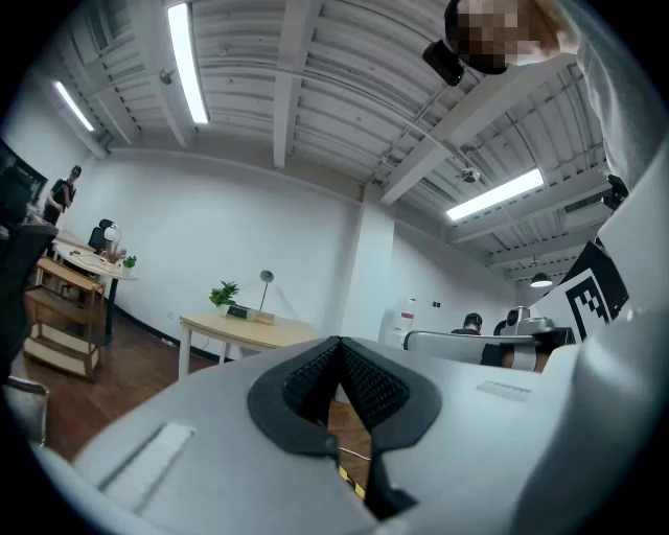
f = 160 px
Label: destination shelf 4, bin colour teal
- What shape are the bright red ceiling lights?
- The lit ceiling lights are white rather than red, and the bright ones are long rectangles.
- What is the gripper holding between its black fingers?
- The gripper isn't holding anything; there is just an open gap between its fingers.
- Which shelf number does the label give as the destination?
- The label gives shelf 4 as the destination.
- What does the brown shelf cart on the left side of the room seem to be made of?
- It seems to be made of wood.
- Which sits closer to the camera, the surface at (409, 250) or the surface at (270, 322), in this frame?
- The surface at (270, 322)
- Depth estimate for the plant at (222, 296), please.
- 1.12 metres
